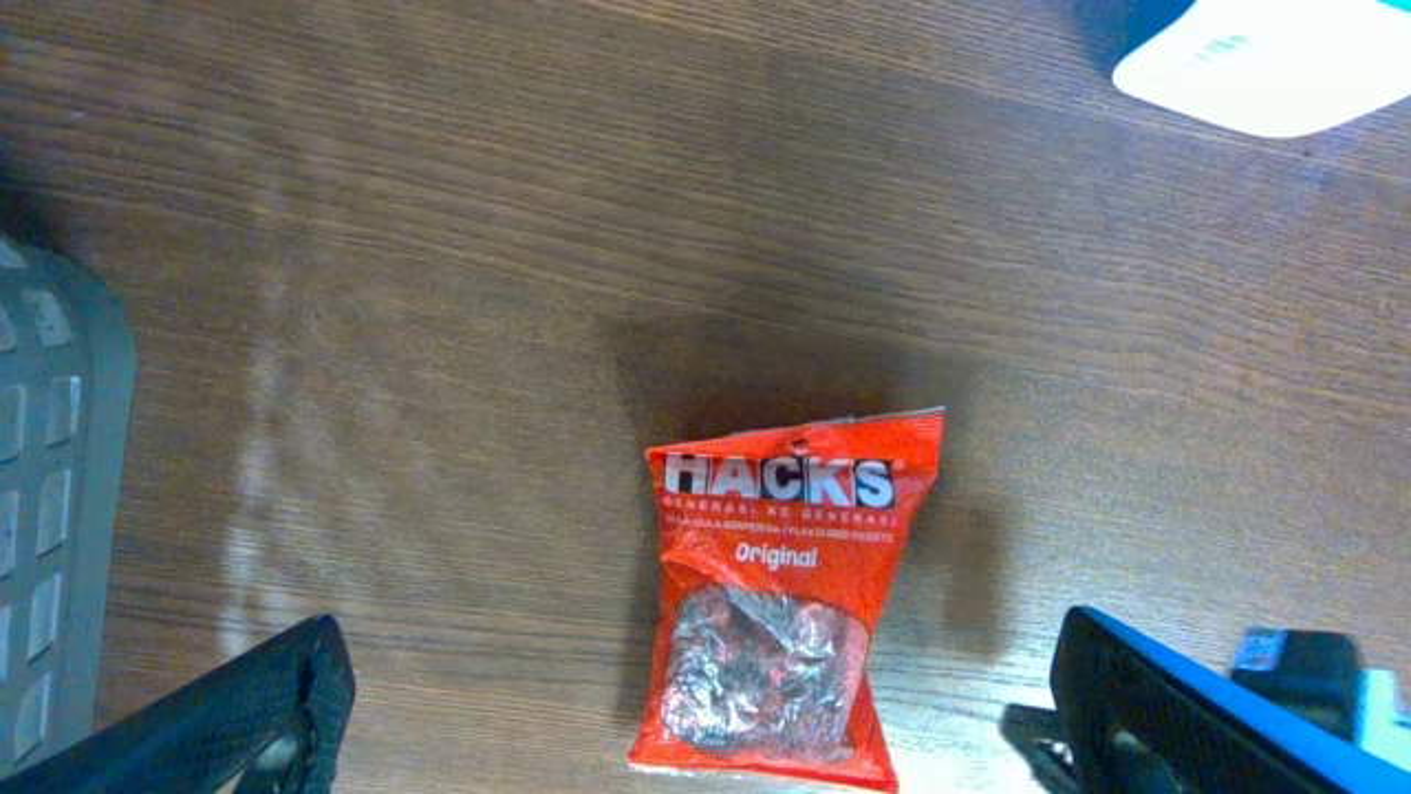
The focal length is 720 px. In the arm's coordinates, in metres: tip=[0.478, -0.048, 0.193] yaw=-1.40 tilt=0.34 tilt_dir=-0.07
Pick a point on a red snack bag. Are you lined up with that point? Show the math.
Red snack bag: pixel (790, 499)
Spot straight below the gripper: (664, 419)
Error right in the picture ≈ 0.046 m
Error up in the picture ≈ -0.026 m
Picture right, in the arm's axes = (cos(yaw), sin(yaw)) = (cos(-1.40), sin(-1.40)) = (0.170, -0.985)
Picture up, in the arm's axes = (-sin(yaw), cos(yaw)) = (0.985, 0.170)
Move = error right × picture right + error up × picture up = 0.046 × (0.170, -0.985) + (-0.026) × (0.985, 0.170) = (-0.018, -0.050) m
New position = tip + move = (0.478, -0.048) + (-0.018, -0.050) = (0.460, -0.098) m
Distance to move = √((-0.018)² + (-0.050)²) = 0.053 m
Lined up (within 0.02 m)? 0.053 ≥ 0.02, so no
